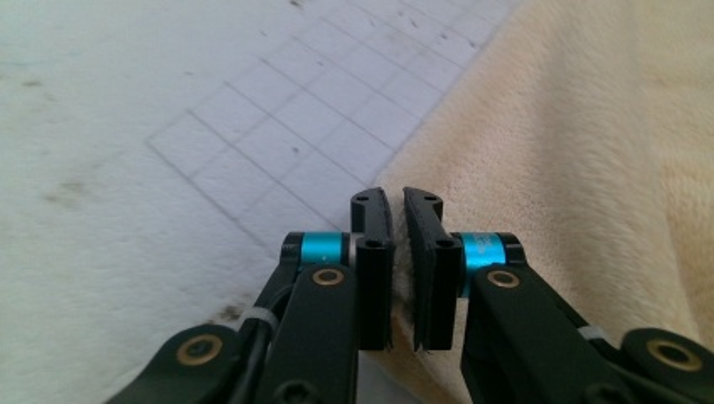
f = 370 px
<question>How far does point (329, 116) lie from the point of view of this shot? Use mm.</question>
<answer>Around 146 mm</answer>
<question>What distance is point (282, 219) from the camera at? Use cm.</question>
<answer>Around 12.4 cm</answer>
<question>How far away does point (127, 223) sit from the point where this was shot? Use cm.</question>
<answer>Around 11.8 cm</answer>
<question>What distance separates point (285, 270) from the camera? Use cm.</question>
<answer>Around 8.1 cm</answer>
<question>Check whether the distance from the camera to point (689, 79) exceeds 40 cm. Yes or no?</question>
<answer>No</answer>
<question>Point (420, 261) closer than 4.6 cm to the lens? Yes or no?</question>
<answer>No</answer>
